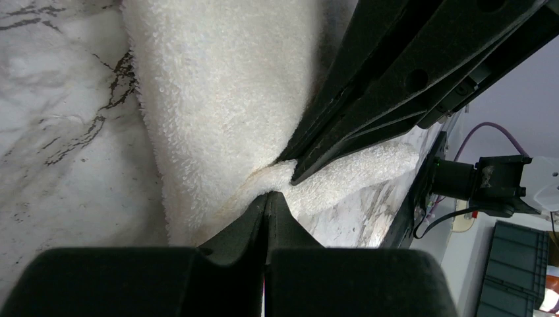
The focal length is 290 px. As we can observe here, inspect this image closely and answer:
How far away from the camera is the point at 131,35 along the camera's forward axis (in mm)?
92

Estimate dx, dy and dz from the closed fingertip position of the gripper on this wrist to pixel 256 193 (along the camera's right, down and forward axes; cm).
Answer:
(-0.5, -0.4, -1.4)

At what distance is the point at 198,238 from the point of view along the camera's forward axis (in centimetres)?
11.6

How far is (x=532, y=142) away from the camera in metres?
0.663

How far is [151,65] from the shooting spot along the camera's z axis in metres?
0.092

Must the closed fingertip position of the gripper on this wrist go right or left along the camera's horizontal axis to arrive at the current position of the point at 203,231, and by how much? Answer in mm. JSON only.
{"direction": "left", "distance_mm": 25}

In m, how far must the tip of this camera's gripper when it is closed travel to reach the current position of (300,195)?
0.021

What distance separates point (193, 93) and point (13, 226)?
0.216 ft

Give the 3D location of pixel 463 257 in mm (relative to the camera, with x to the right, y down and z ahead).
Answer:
(1447, 756, 2254)

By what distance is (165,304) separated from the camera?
0.099ft

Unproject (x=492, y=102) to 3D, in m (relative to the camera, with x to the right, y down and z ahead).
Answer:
(0.491, -0.139, 0.661)

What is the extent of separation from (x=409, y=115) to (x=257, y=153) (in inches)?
3.10

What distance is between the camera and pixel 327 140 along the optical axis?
13.8cm

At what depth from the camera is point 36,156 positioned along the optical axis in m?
0.083

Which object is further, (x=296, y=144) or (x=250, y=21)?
(x=296, y=144)

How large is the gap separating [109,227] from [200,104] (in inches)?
2.17

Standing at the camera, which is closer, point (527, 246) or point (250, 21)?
point (250, 21)

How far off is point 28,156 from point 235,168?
68 mm

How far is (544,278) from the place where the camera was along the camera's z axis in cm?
199.6

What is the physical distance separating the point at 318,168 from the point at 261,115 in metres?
0.046

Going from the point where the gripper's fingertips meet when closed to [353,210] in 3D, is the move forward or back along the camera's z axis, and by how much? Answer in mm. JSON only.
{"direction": "forward", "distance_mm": 126}

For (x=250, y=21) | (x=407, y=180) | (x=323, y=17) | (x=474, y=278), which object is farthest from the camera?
(x=474, y=278)

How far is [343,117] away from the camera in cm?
13.0

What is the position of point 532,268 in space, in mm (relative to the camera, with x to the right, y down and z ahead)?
(1820, 770, 2053)

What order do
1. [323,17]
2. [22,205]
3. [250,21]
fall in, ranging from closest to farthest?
[22,205] < [250,21] < [323,17]

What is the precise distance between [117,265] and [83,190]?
0.077 metres

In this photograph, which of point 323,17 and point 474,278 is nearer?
point 323,17
